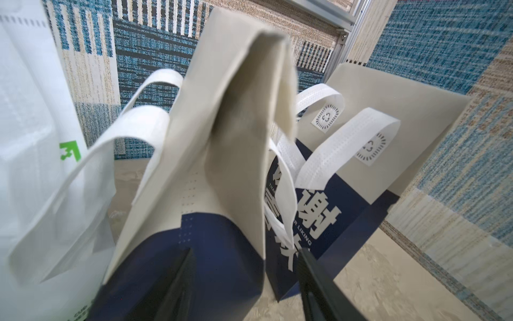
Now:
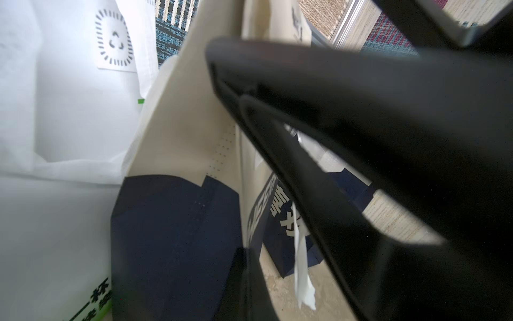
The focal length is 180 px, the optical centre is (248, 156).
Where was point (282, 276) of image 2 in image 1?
[277, 299]
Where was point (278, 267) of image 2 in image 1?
[274, 289]
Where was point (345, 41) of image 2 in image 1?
[368, 8]
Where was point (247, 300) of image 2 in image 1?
on the gripper
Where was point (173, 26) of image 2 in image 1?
[160, 30]
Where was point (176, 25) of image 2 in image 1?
[163, 28]
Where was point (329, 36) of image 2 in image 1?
[345, 6]
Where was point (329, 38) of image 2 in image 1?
[346, 7]
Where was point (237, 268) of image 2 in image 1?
on the gripper
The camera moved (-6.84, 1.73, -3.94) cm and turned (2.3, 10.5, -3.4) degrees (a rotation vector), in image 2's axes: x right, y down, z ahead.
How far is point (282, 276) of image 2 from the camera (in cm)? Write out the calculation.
In image 1: (277, 299)
Lens distortion: small, but non-square pixels can throw off triangulation
Depth ≈ 27.8 cm
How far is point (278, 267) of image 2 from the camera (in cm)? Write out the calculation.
In image 1: (274, 289)
Lens distortion: small, but non-square pixels can throw off triangulation
Depth ≈ 28.6 cm
